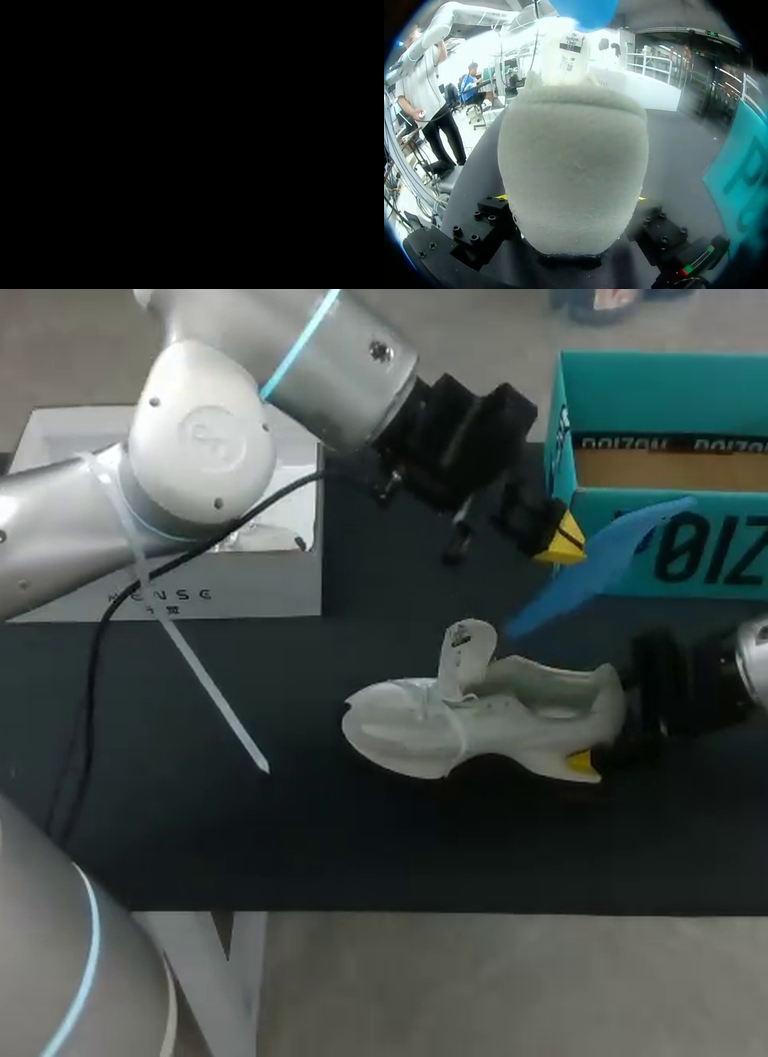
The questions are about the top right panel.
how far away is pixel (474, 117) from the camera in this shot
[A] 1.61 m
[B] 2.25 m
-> [B]
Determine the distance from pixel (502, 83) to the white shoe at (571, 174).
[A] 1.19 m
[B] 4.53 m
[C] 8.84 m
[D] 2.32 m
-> [D]
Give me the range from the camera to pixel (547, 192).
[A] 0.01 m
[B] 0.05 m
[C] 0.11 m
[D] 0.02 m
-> [B]
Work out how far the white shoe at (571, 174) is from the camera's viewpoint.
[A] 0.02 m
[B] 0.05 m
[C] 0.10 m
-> [B]
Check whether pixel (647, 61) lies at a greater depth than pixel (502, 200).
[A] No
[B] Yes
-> [B]
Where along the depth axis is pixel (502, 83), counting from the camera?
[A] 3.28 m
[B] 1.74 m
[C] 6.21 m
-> [B]
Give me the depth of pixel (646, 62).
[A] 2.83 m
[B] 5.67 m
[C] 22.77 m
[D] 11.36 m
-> [A]
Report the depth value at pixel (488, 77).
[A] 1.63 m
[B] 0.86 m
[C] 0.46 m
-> [A]
